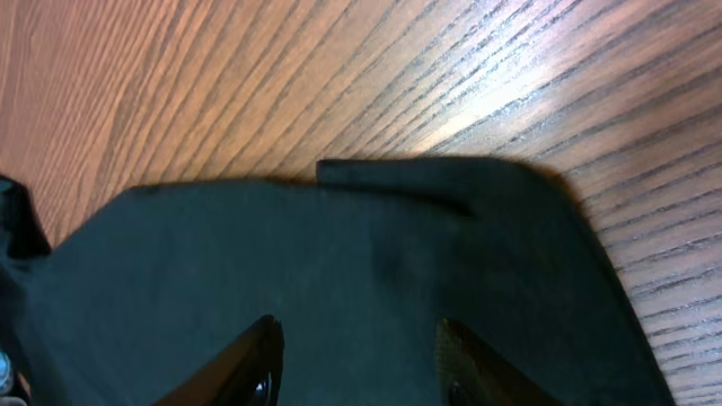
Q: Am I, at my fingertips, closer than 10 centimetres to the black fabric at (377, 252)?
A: yes
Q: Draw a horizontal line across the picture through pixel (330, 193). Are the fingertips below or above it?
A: below
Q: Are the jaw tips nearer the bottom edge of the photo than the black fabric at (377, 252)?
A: yes
